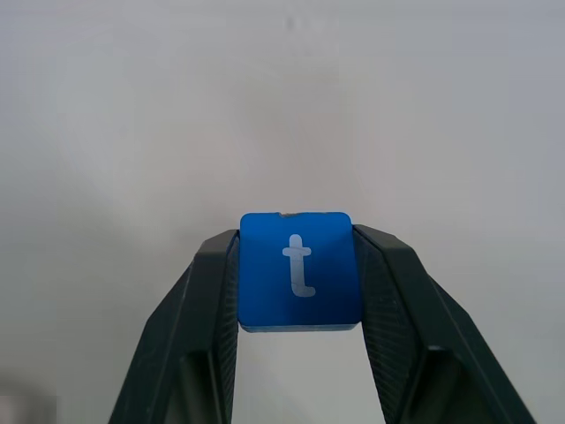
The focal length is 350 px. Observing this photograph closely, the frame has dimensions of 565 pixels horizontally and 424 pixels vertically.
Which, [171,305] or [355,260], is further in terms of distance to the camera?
[355,260]

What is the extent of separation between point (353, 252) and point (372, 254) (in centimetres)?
1.6

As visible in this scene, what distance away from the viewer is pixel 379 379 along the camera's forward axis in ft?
0.24

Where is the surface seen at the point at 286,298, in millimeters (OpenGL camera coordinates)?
(2, -22, -91)

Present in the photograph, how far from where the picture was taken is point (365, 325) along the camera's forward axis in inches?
3.33

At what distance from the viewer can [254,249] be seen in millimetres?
98

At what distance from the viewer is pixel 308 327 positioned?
87mm

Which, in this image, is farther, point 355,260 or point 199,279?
point 355,260

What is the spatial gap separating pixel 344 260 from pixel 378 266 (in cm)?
2.0

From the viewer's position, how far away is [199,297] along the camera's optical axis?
6.5 cm

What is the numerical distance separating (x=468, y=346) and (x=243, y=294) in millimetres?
53

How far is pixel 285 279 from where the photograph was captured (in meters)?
0.09

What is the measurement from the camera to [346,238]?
9.8 cm

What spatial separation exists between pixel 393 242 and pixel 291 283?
0.03m

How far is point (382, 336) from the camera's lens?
0.235 ft

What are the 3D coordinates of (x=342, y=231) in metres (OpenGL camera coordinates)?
(0.018, -0.006, -0.099)

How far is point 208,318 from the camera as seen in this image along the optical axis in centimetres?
6.1

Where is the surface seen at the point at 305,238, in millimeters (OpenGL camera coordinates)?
(8, -7, -99)

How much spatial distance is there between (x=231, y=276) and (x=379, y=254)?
0.108ft

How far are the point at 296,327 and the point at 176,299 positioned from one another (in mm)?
34
